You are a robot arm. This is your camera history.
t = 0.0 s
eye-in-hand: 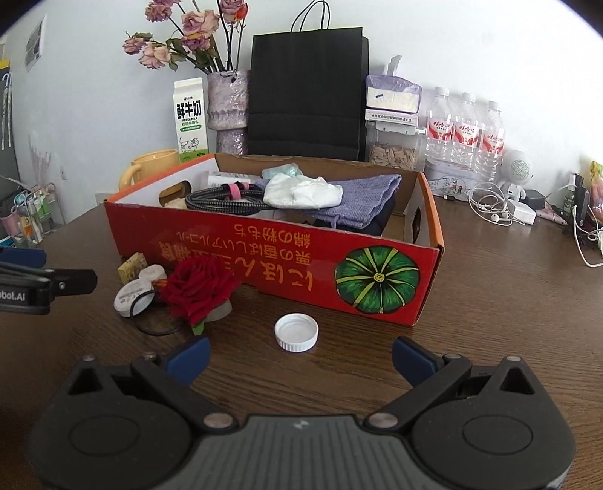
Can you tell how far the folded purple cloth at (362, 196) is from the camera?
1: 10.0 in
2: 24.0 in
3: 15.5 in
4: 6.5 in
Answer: 1
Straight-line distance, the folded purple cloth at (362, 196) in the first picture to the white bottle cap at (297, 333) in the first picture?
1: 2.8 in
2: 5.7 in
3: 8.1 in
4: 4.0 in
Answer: 2
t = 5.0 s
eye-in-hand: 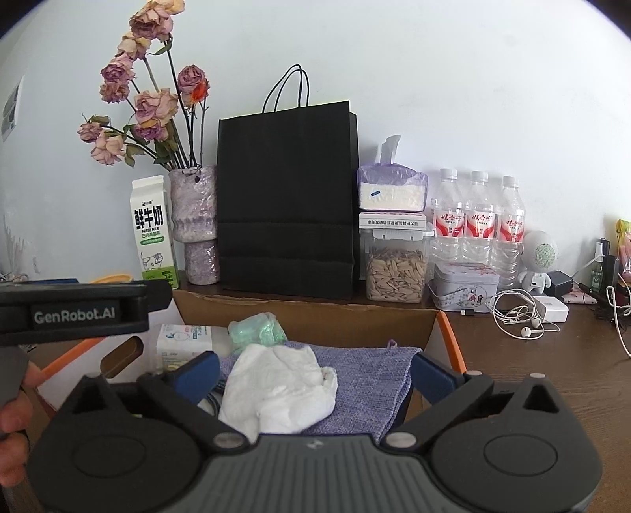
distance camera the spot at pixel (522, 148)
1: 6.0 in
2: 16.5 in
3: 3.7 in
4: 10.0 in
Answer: 2
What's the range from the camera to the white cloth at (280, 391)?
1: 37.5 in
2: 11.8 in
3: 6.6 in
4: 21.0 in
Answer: 3
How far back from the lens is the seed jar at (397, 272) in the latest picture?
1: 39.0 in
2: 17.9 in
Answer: 2
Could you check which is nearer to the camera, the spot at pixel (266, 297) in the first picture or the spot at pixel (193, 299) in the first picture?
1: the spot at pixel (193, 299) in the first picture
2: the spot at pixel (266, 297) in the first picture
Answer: 1
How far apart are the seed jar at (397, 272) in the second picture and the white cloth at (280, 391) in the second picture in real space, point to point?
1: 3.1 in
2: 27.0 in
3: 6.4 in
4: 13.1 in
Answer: 4
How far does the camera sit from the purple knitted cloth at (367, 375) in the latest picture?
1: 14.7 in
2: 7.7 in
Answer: 2
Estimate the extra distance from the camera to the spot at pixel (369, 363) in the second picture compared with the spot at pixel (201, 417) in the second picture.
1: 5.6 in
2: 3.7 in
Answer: 1
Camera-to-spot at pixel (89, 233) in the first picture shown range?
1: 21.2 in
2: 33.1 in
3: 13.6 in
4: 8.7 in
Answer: 3
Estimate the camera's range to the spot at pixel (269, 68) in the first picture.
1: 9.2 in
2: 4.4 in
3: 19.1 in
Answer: 3
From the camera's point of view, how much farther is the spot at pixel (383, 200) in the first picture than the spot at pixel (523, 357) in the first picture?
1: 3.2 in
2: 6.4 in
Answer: 1
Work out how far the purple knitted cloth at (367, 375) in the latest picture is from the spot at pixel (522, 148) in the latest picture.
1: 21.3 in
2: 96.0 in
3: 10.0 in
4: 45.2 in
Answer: 1
